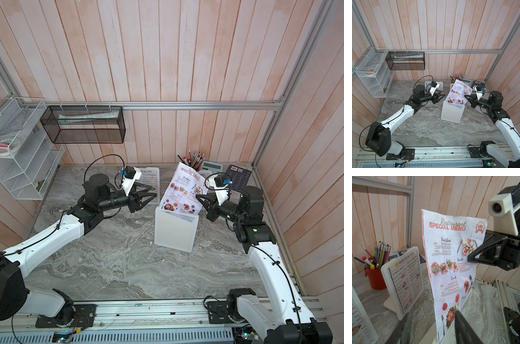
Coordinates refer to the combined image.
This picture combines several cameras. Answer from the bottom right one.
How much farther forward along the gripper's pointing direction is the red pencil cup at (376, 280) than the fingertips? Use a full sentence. The forward distance from the fingertips along the gripper's pointing direction to the red pencil cup at (376, 280) is 25.5 cm.
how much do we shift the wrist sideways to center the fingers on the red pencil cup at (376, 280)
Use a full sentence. The left/right displacement of the red pencil cup at (376, 280) relative to the tool tip is 23.4 cm left.
